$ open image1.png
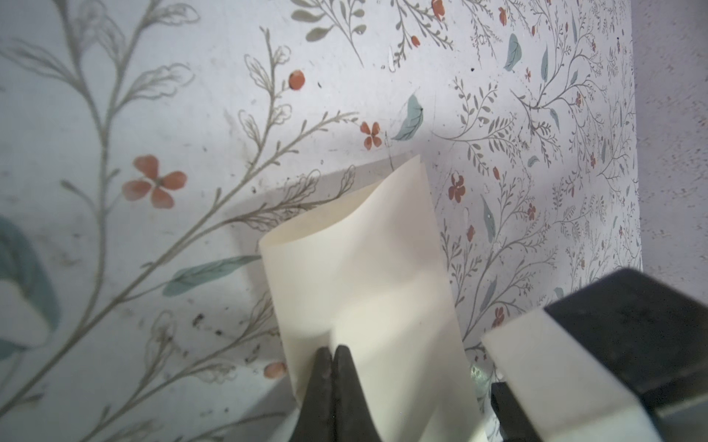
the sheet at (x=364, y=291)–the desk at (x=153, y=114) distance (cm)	9
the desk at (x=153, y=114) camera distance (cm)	7
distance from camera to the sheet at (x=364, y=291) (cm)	11
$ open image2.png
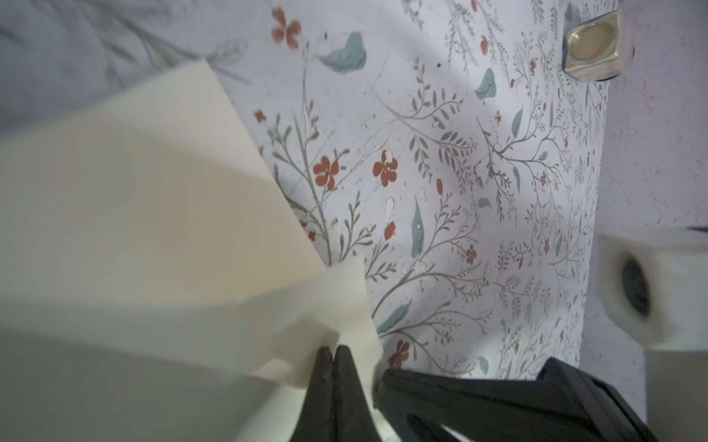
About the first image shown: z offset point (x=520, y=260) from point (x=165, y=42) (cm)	12
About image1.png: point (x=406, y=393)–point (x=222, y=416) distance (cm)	9
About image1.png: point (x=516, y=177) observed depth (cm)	19
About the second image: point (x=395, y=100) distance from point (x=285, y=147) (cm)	7
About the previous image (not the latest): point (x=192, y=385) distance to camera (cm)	7
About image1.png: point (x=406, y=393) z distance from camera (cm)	12
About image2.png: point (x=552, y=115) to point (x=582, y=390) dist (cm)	27
